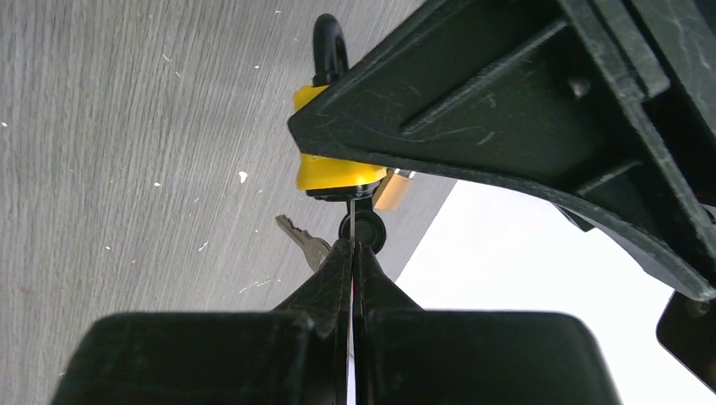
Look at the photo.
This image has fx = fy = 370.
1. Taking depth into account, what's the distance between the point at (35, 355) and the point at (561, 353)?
31.0 centimetres
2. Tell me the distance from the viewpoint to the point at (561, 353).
3.1 centimetres
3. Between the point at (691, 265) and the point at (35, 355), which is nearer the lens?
The point at (691, 265)
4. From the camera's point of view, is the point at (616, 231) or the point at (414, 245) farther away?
The point at (414, 245)
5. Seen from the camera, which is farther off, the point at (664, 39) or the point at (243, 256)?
The point at (243, 256)
